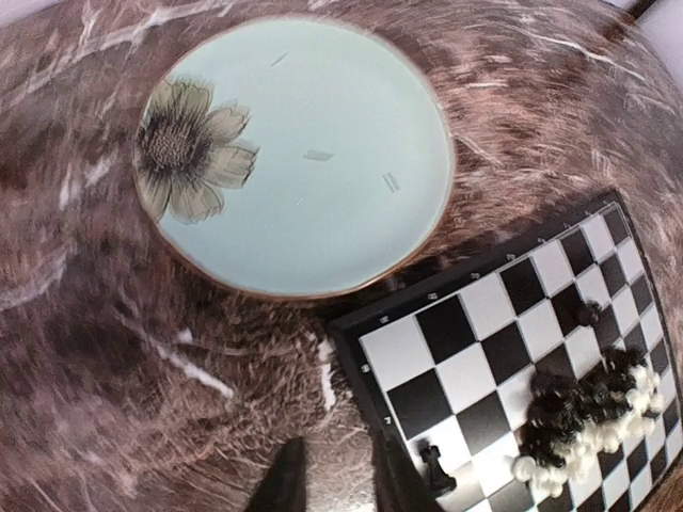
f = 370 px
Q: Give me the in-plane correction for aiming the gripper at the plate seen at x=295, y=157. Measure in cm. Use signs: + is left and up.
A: 2.6, 5.5
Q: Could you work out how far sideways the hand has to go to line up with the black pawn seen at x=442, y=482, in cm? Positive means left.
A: -5.6
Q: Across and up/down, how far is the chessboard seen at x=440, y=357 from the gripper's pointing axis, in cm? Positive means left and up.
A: -5.7, -4.2
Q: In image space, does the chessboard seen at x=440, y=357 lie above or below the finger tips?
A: above
